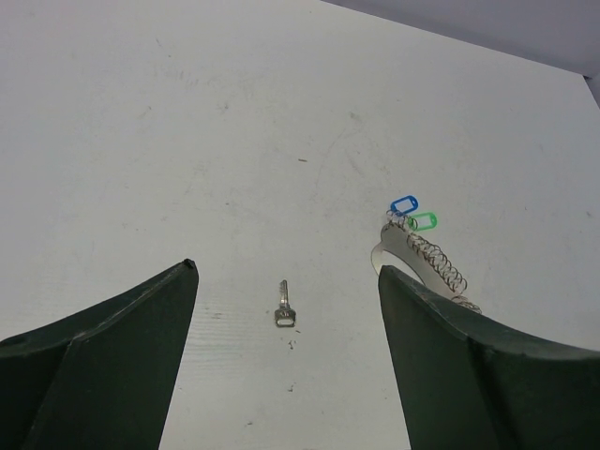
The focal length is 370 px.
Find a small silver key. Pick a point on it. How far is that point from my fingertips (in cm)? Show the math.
Where the fingertips would meet: pixel (285, 271), depth ≈ 14.9 cm
Small silver key: pixel (284, 314), depth ≈ 39.5 cm
Forward = object depth − fingertip depth = 39.5 − 14.9 = 24.6 cm
Right of the fingertips ≈ -0.9 cm
Down from the fingertips ≈ 7.4 cm
Straight-line distance = √(forward² + right² + down²) = √(24.6² + (-0.9)² + 7.4²) = 25.7 cm
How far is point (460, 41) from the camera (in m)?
0.731
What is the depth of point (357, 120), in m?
0.546
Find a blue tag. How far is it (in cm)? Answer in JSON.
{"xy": [405, 205], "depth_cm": 50.6}
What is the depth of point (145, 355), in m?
0.103
